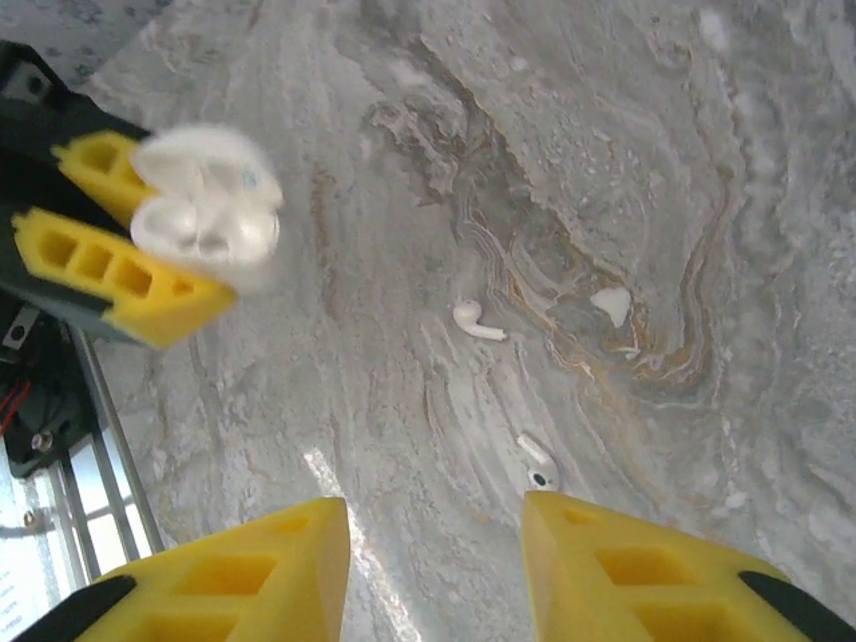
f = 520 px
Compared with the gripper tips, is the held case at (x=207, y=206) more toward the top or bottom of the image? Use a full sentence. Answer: The held case at (x=207, y=206) is closer to the top edge than the gripper tips.
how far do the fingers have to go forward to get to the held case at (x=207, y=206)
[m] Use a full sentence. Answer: Looking down the gripper's axis, the fingertips are behind the held case at (x=207, y=206) by 0.094 m.
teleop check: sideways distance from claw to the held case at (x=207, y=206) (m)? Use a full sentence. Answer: Measured left/right from the fingertips, the held case at (x=207, y=206) sits 0.070 m to the left.
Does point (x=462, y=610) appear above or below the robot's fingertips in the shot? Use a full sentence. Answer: Point (x=462, y=610) appears below the robot's fingertips in the shot.
